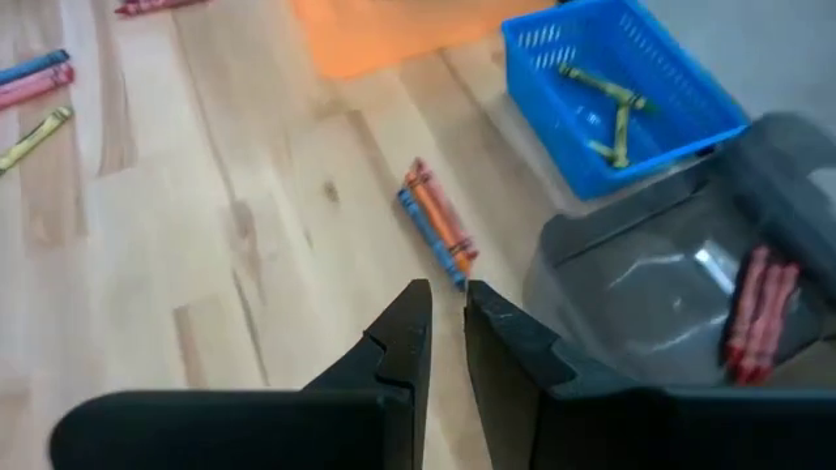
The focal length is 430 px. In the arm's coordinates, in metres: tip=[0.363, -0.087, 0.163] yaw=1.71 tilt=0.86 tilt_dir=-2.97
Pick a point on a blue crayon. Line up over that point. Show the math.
Blue crayon: at (413, 209)
Spot straight below the gripper: (443, 394)
Gap right in the picture ≈ -0.019 m
Gap up in the picture ≈ 0.123 m
Picture right, in the arm's axes = (cos(yaw), sin(yaw)) = (cos(1.71), sin(1.71)) = (-0.139, 0.990)
Picture up, in the arm's axes = (-sin(yaw), cos(yaw)) = (-0.990, -0.139)
Move = gap right × picture right + gap up × picture up = -0.019 × (-0.139, 0.990) + 0.123 × (-0.990, -0.139) = (-0.119, -0.036) m
Target = tip + move = (0.363, -0.087) + (-0.119, -0.036) = (0.244, -0.123) m
Distance to move = √((-0.119)² + (-0.036)²) = 0.124 m
Lined up before moving (within 0.02 m)? 0.124 ≥ 0.02, so no
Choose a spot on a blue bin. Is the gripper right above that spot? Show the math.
Blue bin: at (605, 37)
Spot straight below the gripper: (443, 394)
Gap right in the picture ≈ 0.143 m
Gap up in the picture ≈ 0.280 m
Picture right, in the arm's axes = (cos(yaw), sin(yaw)) = (cos(1.71), sin(1.71)) = (-0.139, 0.990)
Picture up, in the arm's axes = (-sin(yaw), cos(yaw)) = (-0.990, -0.139)
Move = gap right × picture right + gap up × picture up = 0.143 × (-0.139, 0.990) + 0.280 × (-0.990, -0.139) = (-0.297, 0.103) m
Target = tip + move = (0.363, -0.087) + (-0.297, 0.103) = (0.066, 0.016) m
Distance to move = √((-0.297)² + 0.103²) = 0.314 m
Lined up (within 0.02 m)? 0.314 ≥ 0.02, so no
